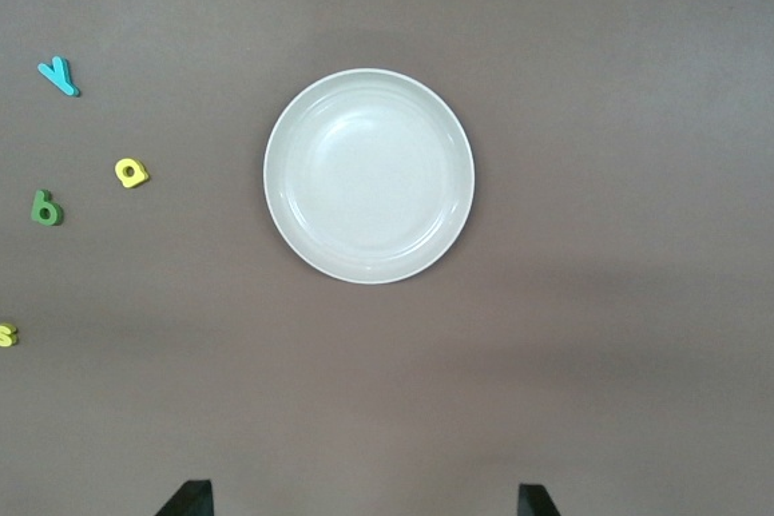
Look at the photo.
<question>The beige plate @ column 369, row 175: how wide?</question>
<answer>~19.9 centimeters</answer>
